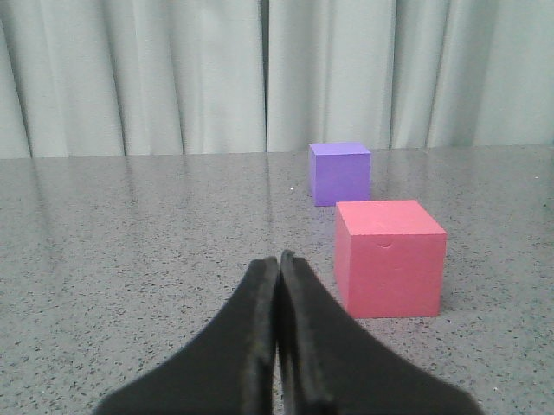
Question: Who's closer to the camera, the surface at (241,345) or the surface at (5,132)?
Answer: the surface at (241,345)

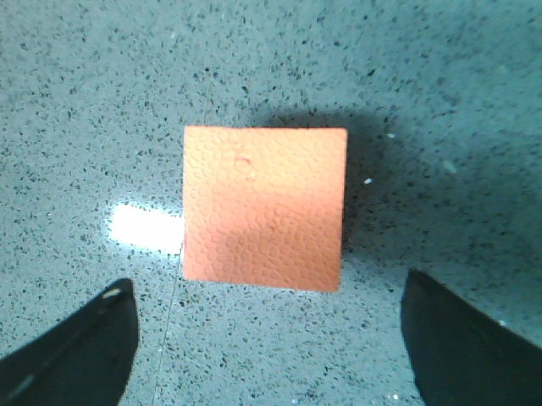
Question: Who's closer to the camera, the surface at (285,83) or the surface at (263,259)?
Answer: the surface at (263,259)

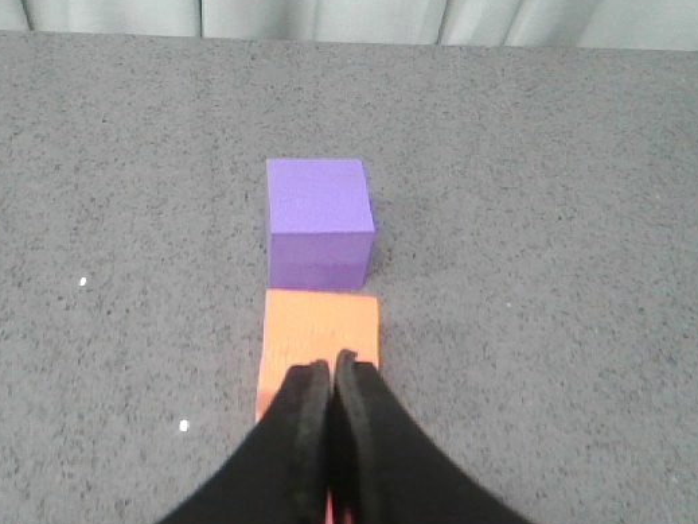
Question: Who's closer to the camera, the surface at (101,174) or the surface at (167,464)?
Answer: the surface at (167,464)

